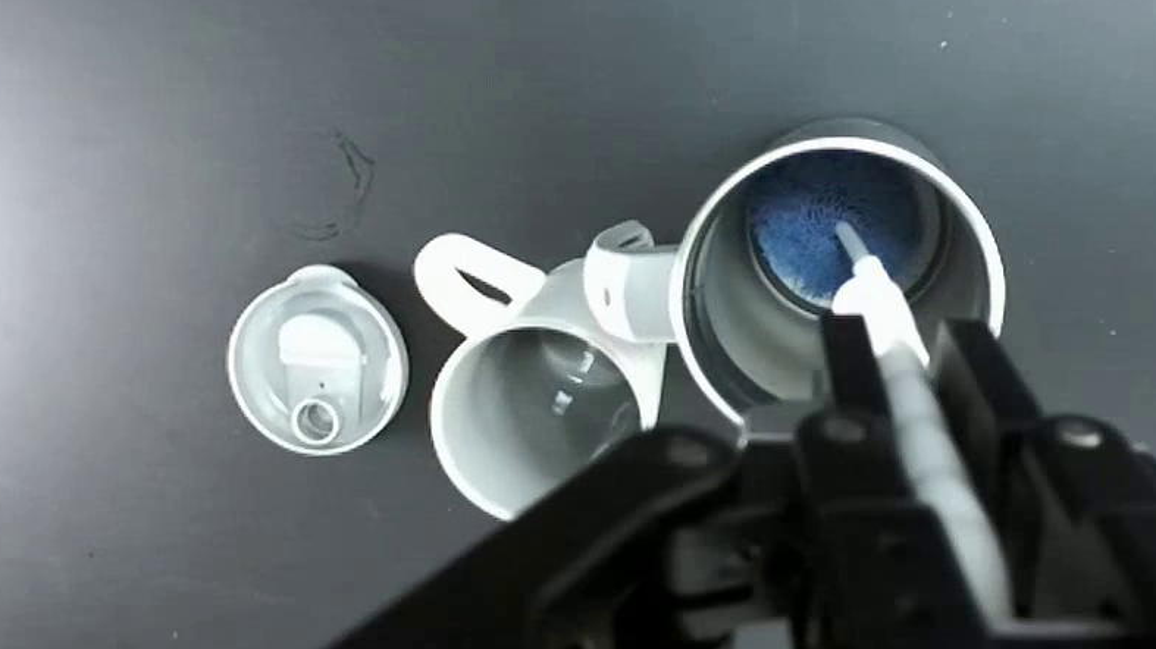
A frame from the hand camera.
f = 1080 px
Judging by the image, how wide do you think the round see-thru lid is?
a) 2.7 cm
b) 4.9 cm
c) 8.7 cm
c)
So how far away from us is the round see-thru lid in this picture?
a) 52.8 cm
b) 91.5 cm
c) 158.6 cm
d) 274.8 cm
a)
